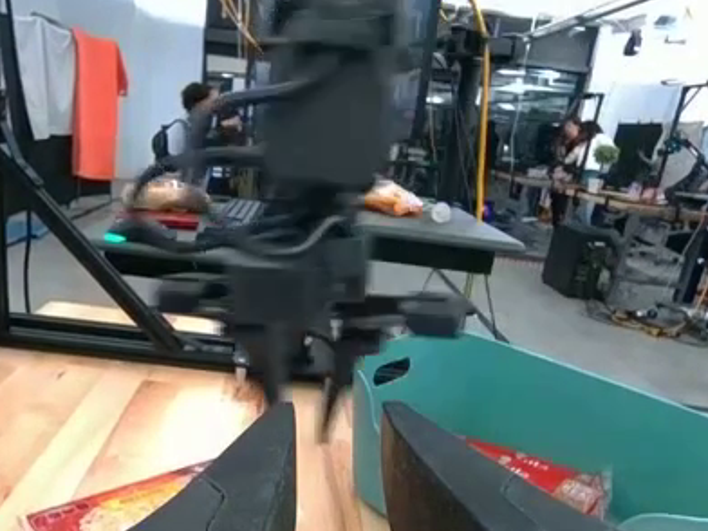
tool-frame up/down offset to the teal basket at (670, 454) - Down: 19.2 cm.
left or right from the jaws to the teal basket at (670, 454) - Right.
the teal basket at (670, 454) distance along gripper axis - 28.2 cm.
